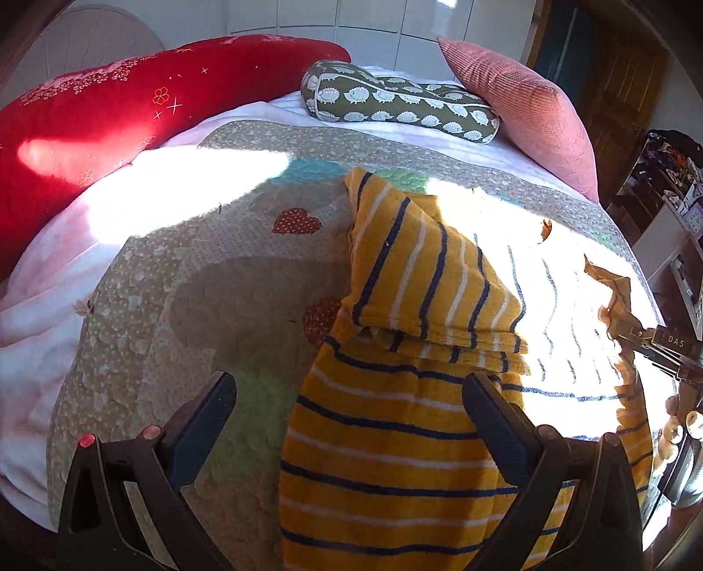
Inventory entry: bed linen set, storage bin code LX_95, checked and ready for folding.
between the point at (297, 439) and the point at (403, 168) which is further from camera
point at (403, 168)
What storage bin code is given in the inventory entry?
LX_95
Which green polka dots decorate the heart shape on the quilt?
The heart on the quilt is red with small pale dots, not green ones.
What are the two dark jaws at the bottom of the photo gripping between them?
They are spread open and are not gripping anything between them.
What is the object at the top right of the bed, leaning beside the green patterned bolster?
It is a pink cushion.
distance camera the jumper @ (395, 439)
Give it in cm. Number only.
14.7
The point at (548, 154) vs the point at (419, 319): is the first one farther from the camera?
Yes.
